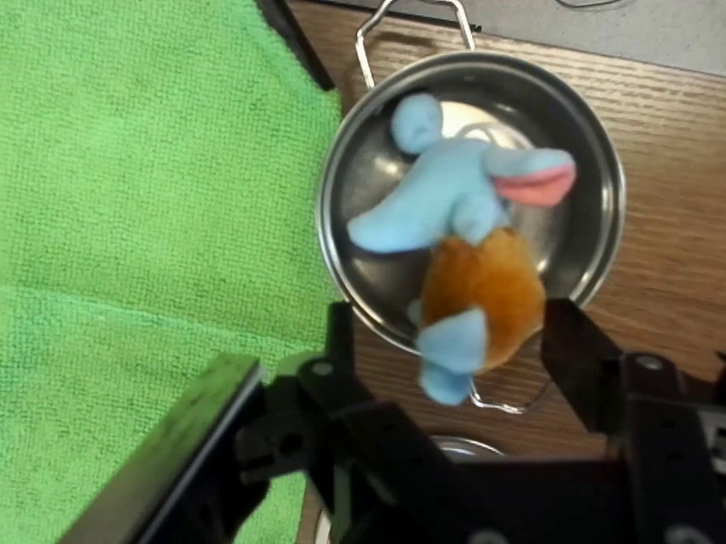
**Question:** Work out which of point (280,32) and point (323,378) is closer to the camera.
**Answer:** point (323,378)

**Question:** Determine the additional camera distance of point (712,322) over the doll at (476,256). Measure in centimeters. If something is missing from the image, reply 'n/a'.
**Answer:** 6.8 centimetres

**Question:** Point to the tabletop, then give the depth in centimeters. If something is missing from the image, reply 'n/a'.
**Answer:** (718,173), 22.8 centimetres

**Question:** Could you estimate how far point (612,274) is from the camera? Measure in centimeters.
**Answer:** 23.4 centimetres

